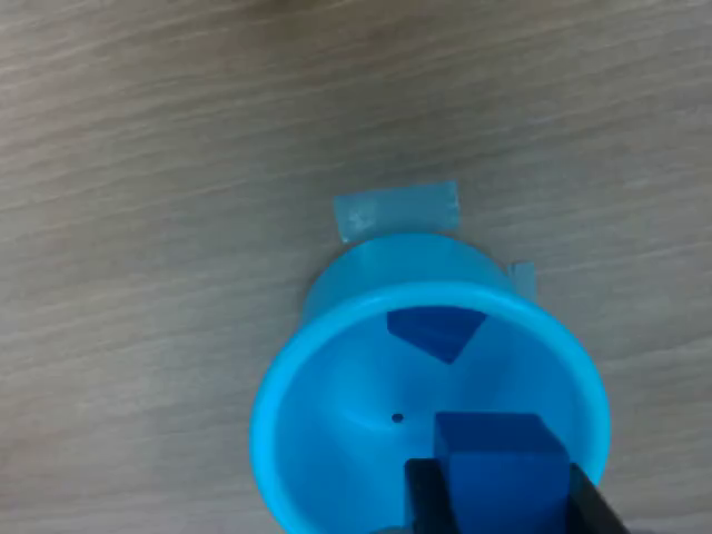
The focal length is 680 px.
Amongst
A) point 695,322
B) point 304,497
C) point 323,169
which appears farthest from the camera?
point 695,322

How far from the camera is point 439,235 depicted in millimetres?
240

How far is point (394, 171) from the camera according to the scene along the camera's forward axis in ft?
0.782

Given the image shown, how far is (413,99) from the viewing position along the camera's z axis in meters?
0.229

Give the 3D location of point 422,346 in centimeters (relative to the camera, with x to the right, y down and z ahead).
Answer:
(2.2, 2.6, 22.3)

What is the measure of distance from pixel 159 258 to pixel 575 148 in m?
0.153

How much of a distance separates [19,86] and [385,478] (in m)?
0.185

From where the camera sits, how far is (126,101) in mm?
230

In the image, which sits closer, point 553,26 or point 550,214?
point 553,26

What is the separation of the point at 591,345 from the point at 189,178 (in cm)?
16.2

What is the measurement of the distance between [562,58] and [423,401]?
133 millimetres

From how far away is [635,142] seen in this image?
0.770ft

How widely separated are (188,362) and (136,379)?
0.022 meters

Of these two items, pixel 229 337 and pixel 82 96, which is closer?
pixel 82 96

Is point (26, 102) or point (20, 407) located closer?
point (26, 102)

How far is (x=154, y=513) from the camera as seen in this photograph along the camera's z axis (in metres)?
0.291

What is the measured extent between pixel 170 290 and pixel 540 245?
0.137m

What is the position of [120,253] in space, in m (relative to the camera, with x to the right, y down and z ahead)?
(-0.085, -0.006, 0.249)

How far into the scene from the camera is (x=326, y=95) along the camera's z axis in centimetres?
22.9

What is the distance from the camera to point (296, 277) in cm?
25.2

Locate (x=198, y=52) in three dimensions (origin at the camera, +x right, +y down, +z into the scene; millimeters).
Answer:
(-51, -71, 224)

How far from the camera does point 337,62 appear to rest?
22.5 centimetres

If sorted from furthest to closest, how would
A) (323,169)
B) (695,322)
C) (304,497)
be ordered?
(695,322), (323,169), (304,497)
